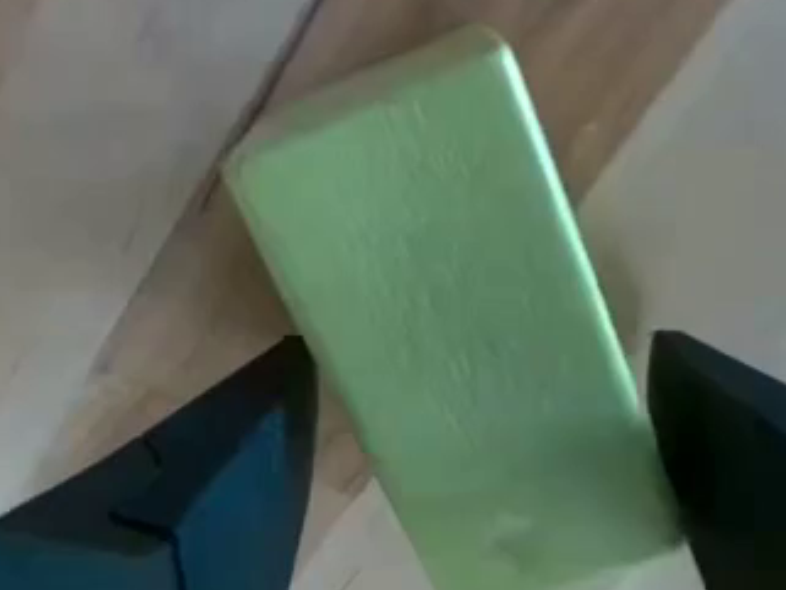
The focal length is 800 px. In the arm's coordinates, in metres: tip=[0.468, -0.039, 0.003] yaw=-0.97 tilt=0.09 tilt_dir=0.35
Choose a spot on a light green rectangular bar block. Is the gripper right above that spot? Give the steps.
Light green rectangular bar block: pixel (451, 410)
Spot straight below the gripper: (494, 366)
Offset right in the picture ≈ -0.006 m
Offset up in the picture ≈ 0.003 m
Picture right, in the arm's axes = (cos(yaw), sin(yaw)) = (cos(-0.97), sin(-0.97)) = (0.565, -0.825)
Picture up, in the arm's axes = (-sin(yaw), cos(yaw)) = (0.825, 0.565)
Move = offset right × picture right + offset up × picture up = -0.006 × (0.565, -0.825) + 0.003 × (0.825, 0.565) = (-0.001, 0.007) m
Goal = tip + move = (0.468, -0.039) + (-0.001, 0.007) = (0.467, -0.032) m
Length of the move = √((-0.001)² + 0.007²) = 0.007 m
Lined up (within 0.02 m)? 0.007 < 0.02, so yes
